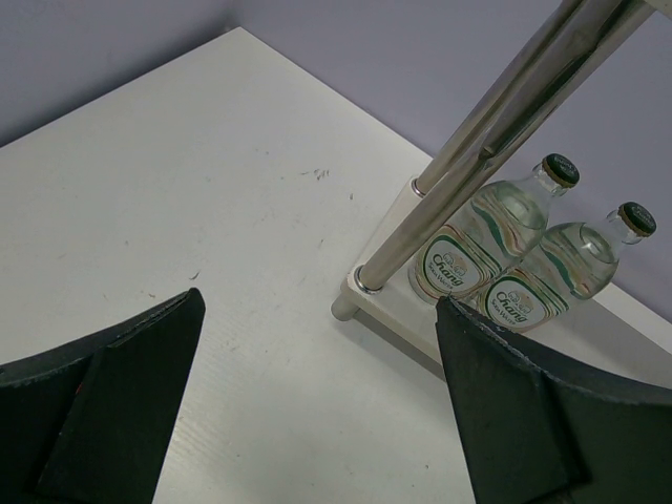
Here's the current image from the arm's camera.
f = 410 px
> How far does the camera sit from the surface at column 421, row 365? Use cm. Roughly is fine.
43 centimetres.
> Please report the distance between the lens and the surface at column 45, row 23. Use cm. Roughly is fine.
Somewhere near 37 centimetres.
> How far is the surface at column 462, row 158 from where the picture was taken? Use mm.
260 millimetres or so.
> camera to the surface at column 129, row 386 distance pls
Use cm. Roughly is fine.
About 10 centimetres from the camera.
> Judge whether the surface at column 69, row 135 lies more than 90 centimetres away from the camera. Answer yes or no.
no
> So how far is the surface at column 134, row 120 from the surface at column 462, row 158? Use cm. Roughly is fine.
It's about 37 centimetres.
